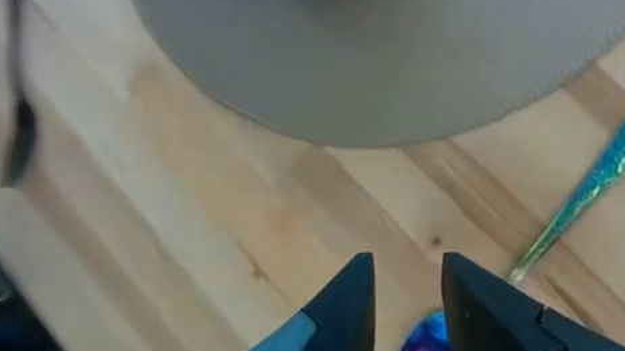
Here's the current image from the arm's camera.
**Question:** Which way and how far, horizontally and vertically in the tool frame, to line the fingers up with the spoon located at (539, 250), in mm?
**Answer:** right by 74 mm; down by 48 mm

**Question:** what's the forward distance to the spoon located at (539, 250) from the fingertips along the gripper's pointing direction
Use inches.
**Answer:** about 4.2 in

